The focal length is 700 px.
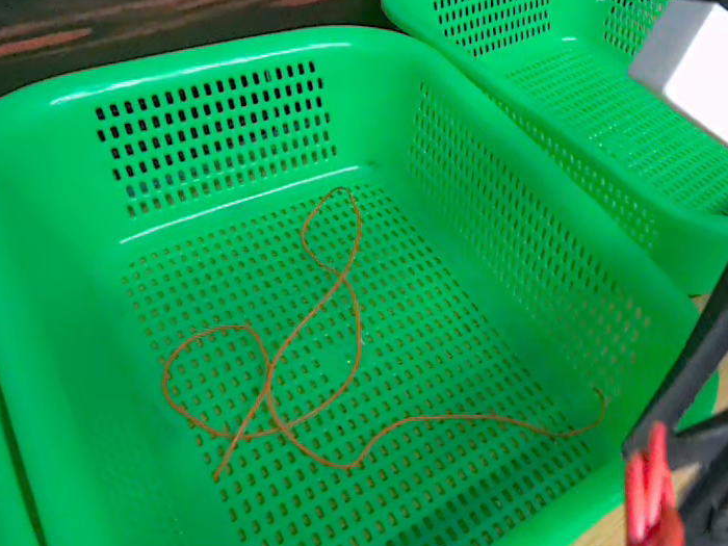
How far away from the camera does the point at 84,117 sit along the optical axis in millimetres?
486

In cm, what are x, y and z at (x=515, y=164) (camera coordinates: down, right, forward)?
(-6.1, 9.1, 42.0)

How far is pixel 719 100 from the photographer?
0.411 ft

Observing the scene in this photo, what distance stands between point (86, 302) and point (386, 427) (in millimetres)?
175

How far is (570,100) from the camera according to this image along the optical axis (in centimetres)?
61.3

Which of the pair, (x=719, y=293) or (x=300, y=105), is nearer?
(x=719, y=293)

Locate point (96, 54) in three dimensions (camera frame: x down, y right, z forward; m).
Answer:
(-0.132, -0.156, 0.535)

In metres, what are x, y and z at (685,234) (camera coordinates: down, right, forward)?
(-0.021, 0.184, 0.378)

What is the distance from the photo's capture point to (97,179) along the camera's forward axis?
50.4cm

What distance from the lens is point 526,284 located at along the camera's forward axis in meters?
0.434

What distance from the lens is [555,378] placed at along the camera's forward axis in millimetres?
415

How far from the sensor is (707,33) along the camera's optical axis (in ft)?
0.394

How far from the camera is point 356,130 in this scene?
1.799 feet

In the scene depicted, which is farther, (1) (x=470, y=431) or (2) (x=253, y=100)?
(2) (x=253, y=100)

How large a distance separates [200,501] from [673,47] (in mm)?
334

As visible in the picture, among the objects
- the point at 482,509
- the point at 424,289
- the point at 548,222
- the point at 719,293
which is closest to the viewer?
the point at 719,293

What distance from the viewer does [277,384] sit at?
0.438 meters

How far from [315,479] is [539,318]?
14.9cm

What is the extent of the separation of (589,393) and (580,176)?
128mm

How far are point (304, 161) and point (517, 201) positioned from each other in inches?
7.18

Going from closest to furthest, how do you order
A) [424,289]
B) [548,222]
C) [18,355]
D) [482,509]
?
1. [18,355]
2. [482,509]
3. [548,222]
4. [424,289]

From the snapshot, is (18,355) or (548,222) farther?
(548,222)

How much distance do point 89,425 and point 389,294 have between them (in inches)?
7.19
